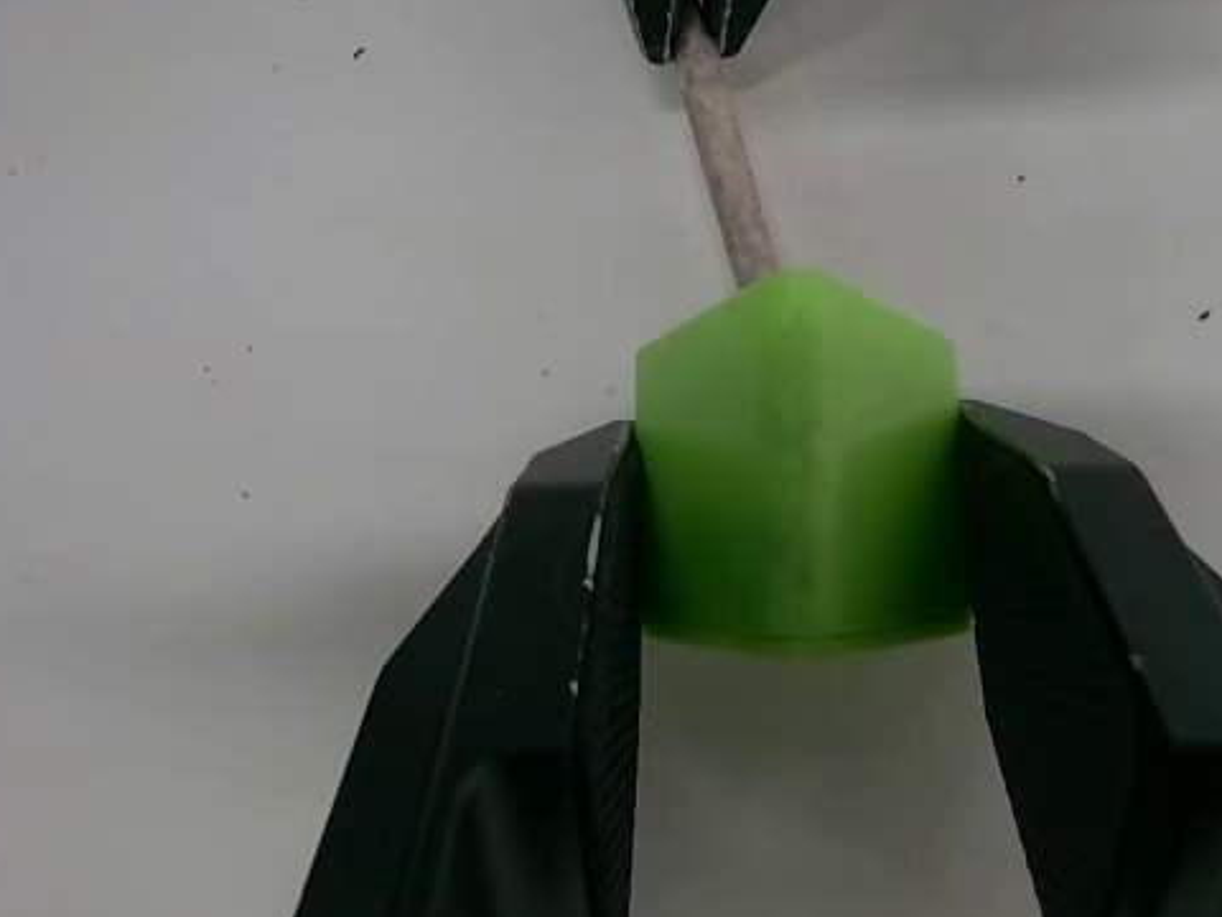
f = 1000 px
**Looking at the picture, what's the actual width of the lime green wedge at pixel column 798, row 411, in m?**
0.03m

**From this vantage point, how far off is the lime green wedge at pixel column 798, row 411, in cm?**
8cm

